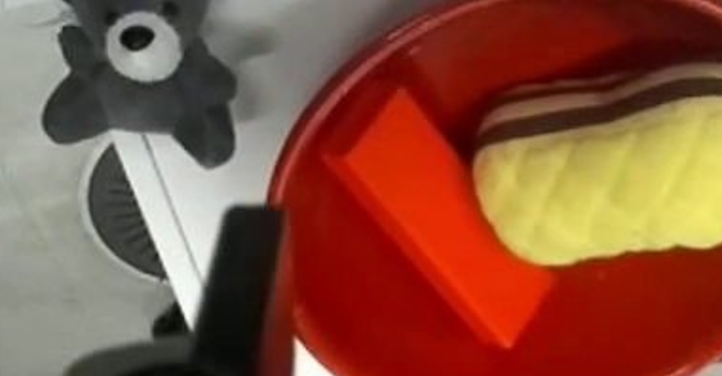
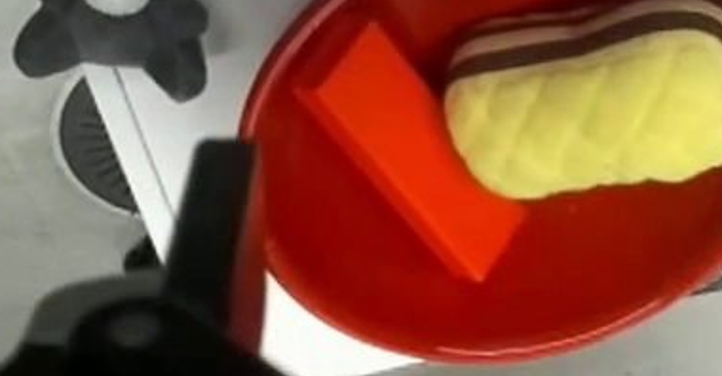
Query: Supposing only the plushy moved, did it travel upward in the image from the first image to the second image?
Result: yes
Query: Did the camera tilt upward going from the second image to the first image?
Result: yes
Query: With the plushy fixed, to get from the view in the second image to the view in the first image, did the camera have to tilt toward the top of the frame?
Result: yes
